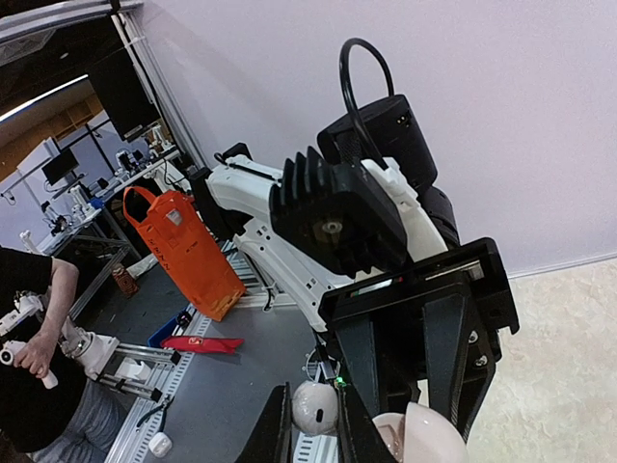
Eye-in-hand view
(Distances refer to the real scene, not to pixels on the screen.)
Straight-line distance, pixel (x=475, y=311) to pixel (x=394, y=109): 4.8 inches.
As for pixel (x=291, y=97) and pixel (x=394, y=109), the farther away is pixel (x=291, y=97).
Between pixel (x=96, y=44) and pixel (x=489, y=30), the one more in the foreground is pixel (x=489, y=30).
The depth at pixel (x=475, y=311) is 5.1 inches.
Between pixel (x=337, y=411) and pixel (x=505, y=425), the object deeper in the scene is pixel (x=505, y=425).
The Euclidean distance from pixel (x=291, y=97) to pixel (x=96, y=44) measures 201.0 inches.
